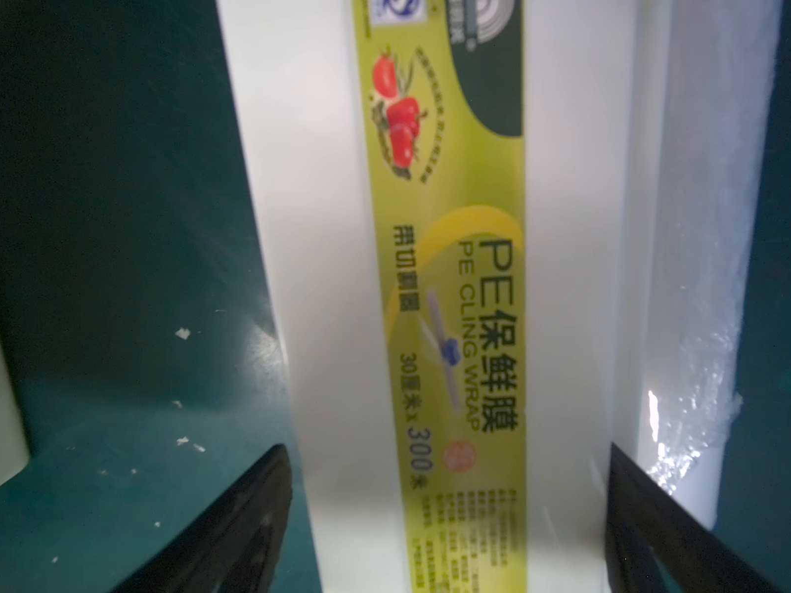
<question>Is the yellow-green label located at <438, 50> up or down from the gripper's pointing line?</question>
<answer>Move the gripper up.</answer>
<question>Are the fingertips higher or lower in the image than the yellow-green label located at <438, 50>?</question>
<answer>In the image, the fingertips appear lower than the yellow-green label located at <438, 50>.</answer>
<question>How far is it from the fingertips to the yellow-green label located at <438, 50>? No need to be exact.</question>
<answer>0.10 meters in a straight line.</answer>
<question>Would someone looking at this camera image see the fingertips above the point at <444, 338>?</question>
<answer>No.</answer>
